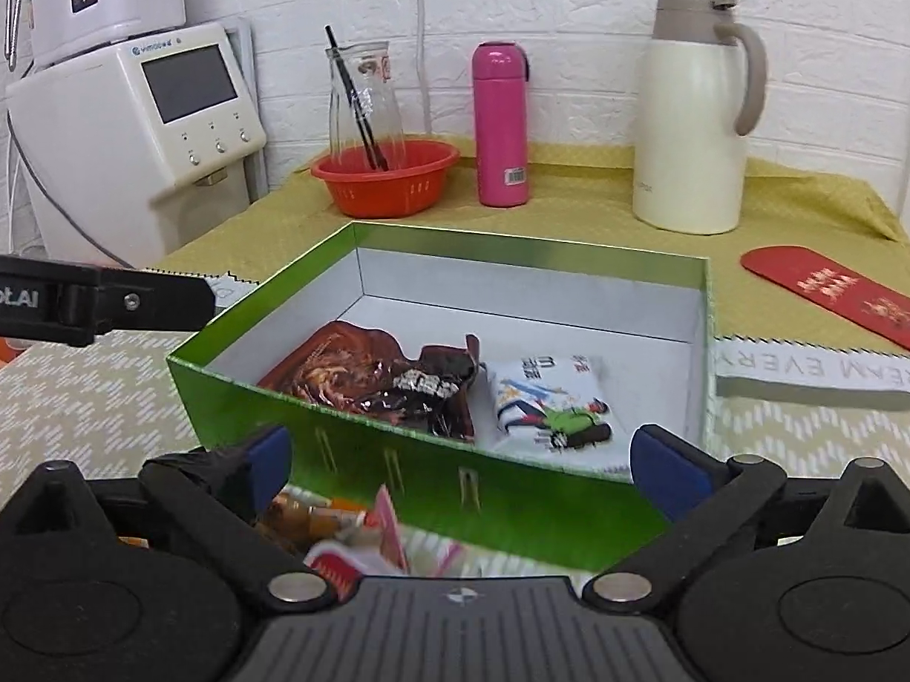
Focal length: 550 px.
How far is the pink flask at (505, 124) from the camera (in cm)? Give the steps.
Actual span ≈ 6.1 cm
Opposite edges: (475, 124), (526, 124)
Span in the image = 526 - 475 = 51 px
Distance from the camera = focal length · actual span / span in the image = 550 · 6.1 / 51 = 65.8 cm
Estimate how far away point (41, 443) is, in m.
0.304
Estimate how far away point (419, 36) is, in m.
0.701
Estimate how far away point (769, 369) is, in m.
0.345
